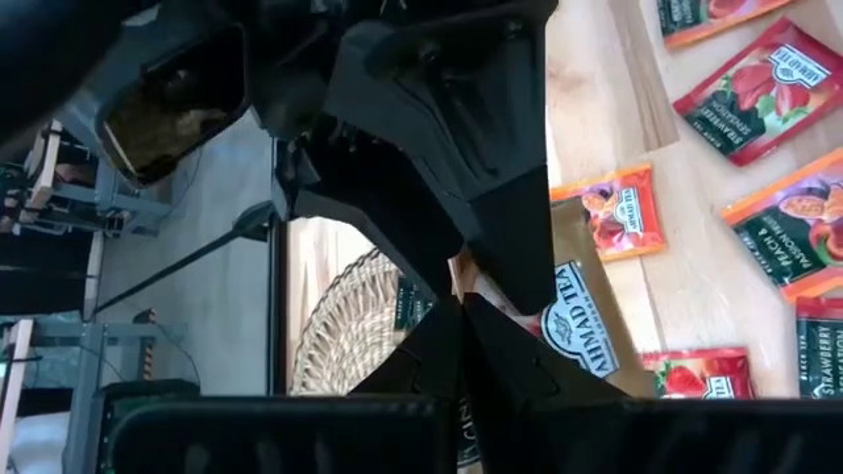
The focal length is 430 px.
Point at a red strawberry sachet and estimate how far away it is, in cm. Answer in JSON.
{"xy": [771, 92], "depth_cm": 25.4}
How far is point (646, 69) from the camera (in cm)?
31.1
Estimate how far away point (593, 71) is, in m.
0.338
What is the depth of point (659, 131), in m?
0.298
